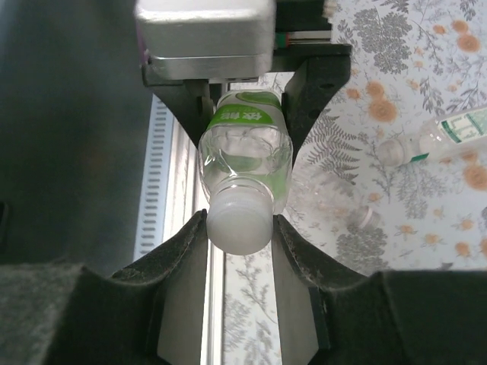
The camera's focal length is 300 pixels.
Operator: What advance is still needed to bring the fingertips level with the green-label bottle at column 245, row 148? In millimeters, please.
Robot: ~40 mm
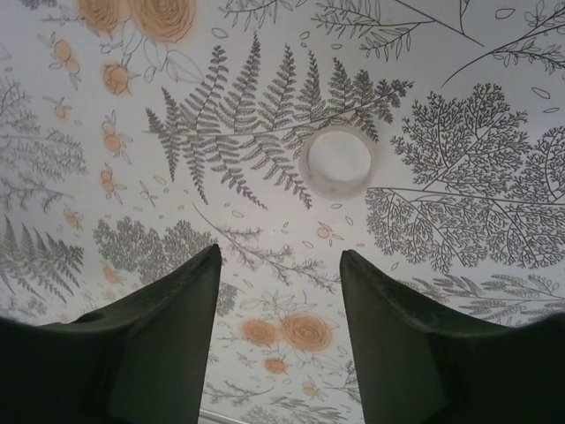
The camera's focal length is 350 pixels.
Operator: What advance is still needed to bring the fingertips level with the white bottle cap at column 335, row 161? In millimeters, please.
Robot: ~67 mm
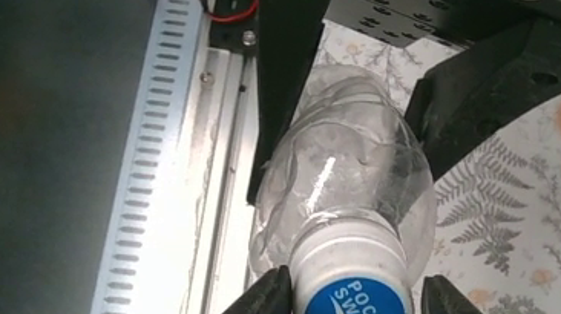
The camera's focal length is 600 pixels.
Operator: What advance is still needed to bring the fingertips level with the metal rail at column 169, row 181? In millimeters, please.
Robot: ~248 mm
